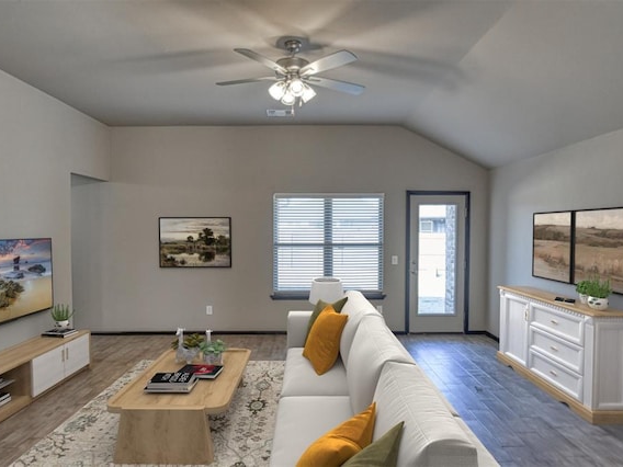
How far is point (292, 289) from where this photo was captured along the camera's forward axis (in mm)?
5079

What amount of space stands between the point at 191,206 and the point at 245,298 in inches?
61.8

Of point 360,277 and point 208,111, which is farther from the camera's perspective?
point 360,277

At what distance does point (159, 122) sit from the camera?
15.5 ft

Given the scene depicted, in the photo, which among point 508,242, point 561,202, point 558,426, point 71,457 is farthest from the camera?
point 508,242

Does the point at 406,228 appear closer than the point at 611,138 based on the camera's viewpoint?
No

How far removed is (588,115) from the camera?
3.04 meters

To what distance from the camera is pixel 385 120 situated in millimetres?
4767

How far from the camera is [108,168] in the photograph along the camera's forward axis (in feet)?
16.0

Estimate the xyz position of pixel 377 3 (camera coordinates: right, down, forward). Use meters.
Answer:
(0.43, -1.50, 2.24)

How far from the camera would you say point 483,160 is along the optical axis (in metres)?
4.88

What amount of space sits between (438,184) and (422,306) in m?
1.83

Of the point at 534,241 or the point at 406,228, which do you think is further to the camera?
the point at 406,228

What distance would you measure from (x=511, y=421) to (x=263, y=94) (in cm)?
388

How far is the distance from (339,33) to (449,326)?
4273 millimetres

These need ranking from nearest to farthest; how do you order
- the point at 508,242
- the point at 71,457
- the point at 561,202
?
the point at 71,457, the point at 561,202, the point at 508,242

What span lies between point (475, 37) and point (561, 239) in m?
2.32

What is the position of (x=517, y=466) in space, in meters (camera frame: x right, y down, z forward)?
(1.38, 1.56, 2.33)

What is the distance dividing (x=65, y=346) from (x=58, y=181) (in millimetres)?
1858

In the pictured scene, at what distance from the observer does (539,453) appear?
246cm

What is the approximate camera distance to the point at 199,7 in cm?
224

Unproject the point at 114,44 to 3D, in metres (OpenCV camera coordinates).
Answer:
(-1.58, -1.52, 2.69)

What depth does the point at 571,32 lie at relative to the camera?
233cm
